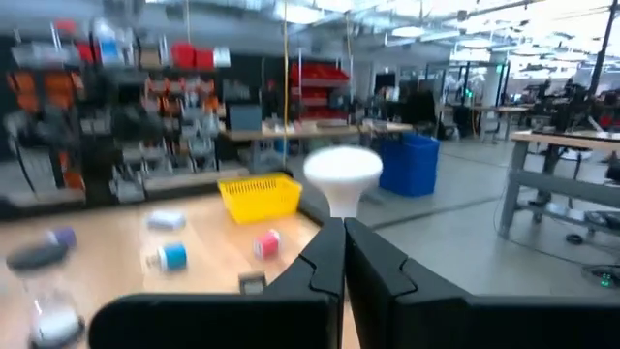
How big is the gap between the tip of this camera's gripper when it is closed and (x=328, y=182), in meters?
0.24

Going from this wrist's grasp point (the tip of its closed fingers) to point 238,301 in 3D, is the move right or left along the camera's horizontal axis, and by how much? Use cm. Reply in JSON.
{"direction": "left", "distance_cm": 1.9}

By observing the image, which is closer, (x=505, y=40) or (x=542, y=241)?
(x=542, y=241)

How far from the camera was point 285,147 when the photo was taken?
13.498ft

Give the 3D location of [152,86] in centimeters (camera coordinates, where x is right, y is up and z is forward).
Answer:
(-105.5, 59.1, 206.9)

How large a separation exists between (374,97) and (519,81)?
2.49 m

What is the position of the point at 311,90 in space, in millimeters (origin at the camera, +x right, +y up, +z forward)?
(-2, 1258, 4636)

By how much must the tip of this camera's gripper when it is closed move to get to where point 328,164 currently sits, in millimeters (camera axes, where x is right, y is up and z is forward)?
(10, 32, 260)

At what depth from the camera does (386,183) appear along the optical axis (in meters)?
3.49

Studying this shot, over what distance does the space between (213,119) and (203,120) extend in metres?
0.08

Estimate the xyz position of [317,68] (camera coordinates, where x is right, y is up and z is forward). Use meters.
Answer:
(0.085, 1.616, 4.713)

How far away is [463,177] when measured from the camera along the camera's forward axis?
13.112 ft

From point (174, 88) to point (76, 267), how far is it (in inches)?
74.69

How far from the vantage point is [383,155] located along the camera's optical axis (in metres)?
3.45

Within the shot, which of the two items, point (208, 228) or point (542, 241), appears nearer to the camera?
point (208, 228)

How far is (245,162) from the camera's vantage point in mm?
4177

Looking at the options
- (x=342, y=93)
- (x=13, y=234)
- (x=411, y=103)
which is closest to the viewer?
(x=13, y=234)

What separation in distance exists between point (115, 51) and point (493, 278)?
2.77m

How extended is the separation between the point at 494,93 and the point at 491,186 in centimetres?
243.0

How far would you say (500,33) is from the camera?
16.207ft

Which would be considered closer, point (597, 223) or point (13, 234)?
point (13, 234)

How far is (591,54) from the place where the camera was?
4.64 metres

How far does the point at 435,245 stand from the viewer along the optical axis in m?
2.27

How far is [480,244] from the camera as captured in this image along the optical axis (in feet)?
7.50

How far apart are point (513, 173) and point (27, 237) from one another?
8.818ft

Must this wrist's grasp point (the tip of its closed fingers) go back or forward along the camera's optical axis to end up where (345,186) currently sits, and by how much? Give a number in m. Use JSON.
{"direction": "forward", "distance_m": 0.242}

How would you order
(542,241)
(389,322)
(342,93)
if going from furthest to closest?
(342,93)
(542,241)
(389,322)
